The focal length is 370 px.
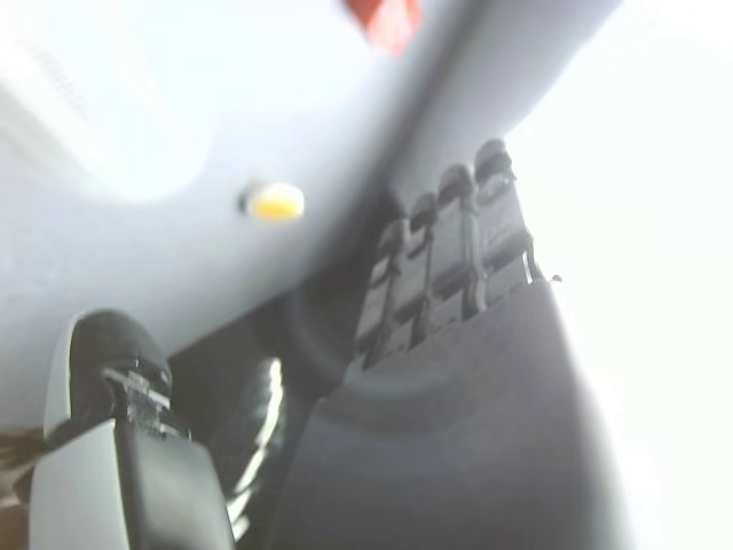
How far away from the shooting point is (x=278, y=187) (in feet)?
1.167

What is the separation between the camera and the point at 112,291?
347 mm

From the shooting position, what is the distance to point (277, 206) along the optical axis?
0.349m
